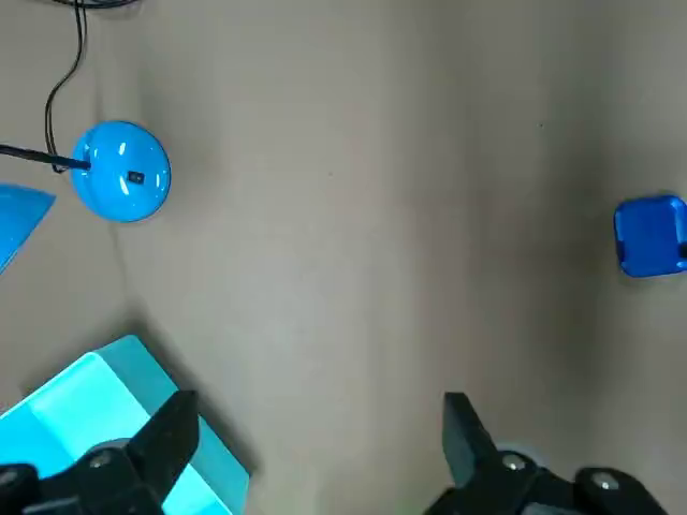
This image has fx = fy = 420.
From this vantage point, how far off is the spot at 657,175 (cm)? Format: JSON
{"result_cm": 57.9}
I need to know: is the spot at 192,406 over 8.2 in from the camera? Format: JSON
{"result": false}
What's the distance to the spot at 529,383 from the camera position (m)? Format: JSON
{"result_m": 0.636}
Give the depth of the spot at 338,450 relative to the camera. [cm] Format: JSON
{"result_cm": 66.3}
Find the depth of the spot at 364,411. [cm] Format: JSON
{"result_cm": 65.1}
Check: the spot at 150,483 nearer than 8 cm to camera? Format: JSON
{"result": false}
